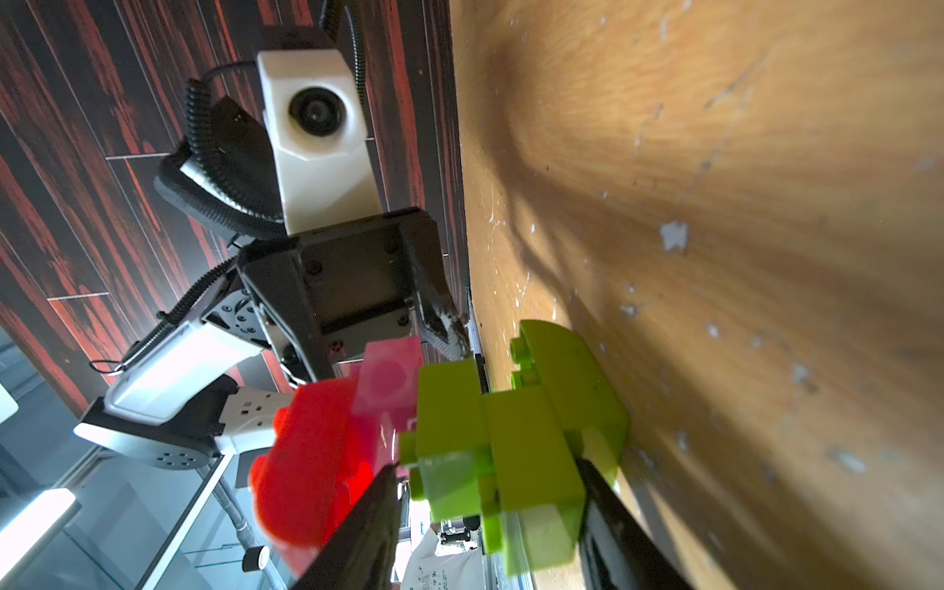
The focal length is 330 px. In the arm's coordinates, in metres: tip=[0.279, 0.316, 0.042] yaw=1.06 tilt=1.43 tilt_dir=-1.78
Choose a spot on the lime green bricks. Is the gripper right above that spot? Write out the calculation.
Lime green bricks: pixel (489, 438)
Spot straight below the gripper: (609, 460)
Error right in the picture ~ -0.001 m
Error up in the picture ~ 0.021 m
Picture right, in the arm's axes = (cos(yaw), sin(yaw)) = (cos(1.06), sin(1.06)) = (0.489, 0.872)
Picture up, in the arm's axes = (-sin(yaw), cos(yaw)) = (-0.872, 0.489)
Move = error right * picture right + error up * picture up = -0.001 * (0.489, 0.872) + 0.021 * (-0.872, 0.489) = (-0.019, 0.009) m
New position = tip + move = (0.279, 0.316) + (-0.019, 0.009) = (0.260, 0.325) m
Length of the move = sqrt((-0.019)**2 + 0.009**2) = 0.021 m
Lined up (within 0.02 m)? 0.021 >= 0.02, so no
